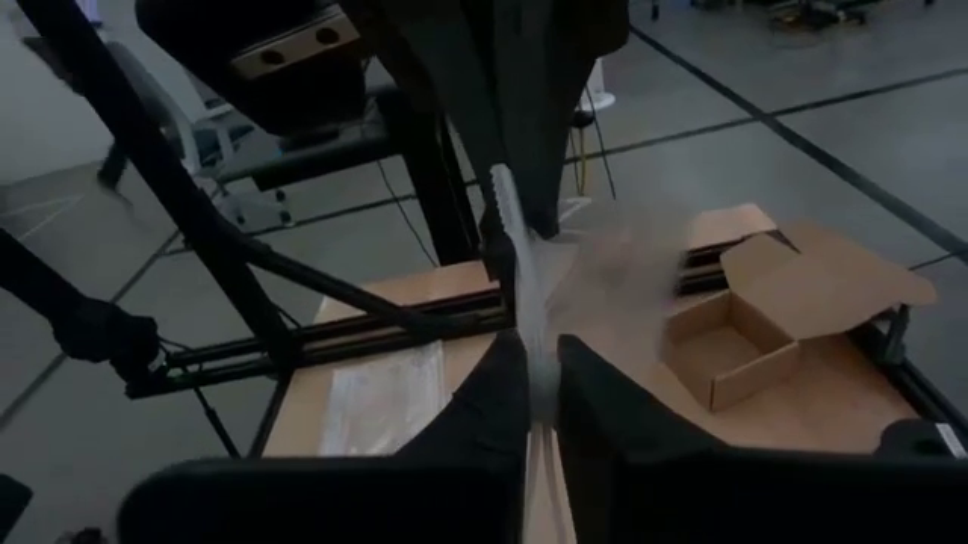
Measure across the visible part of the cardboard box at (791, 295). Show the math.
True size ≈ 25.9 cm
Edges: (666, 360), (873, 253)
Size in the image = √((873 - 666)² + (360 - 253)²) = 233 px
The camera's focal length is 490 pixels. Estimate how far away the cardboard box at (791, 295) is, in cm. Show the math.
Distance = focal length · true size / size in the image = 490 · 25.9 / 233 = 54.5 cm
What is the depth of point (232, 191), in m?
3.079
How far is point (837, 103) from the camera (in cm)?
239.4
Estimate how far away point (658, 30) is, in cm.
399.9
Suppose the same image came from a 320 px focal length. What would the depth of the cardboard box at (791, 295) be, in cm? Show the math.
Distance = focal length · true size / size in the image = 320 · 25.9 / 233 = 35.6 cm
